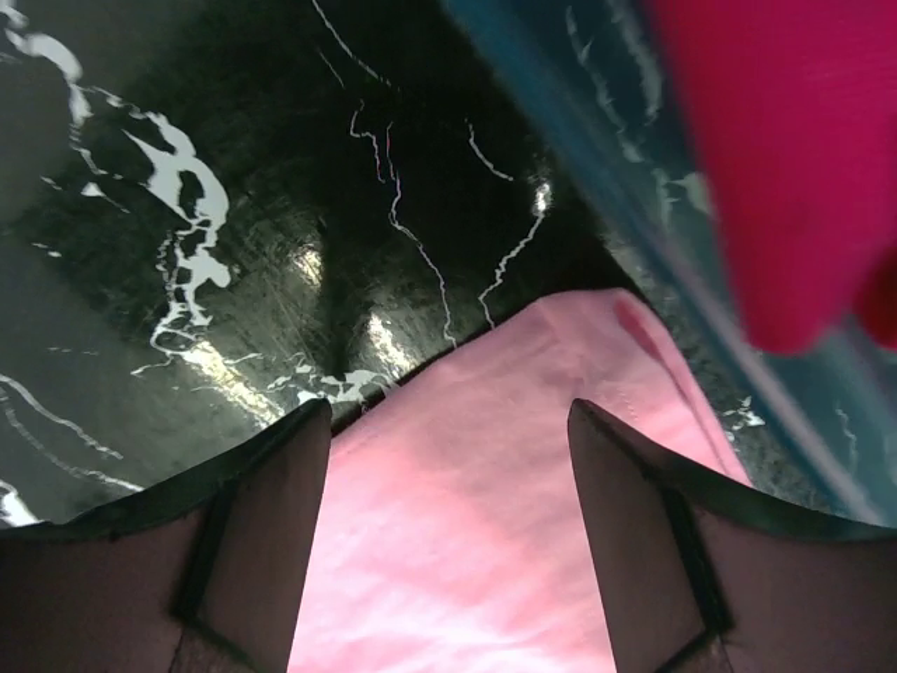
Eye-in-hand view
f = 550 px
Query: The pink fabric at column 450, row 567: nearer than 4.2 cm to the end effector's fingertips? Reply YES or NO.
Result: NO.
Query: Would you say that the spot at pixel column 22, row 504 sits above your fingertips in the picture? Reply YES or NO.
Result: NO.
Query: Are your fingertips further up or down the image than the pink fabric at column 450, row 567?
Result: Up.
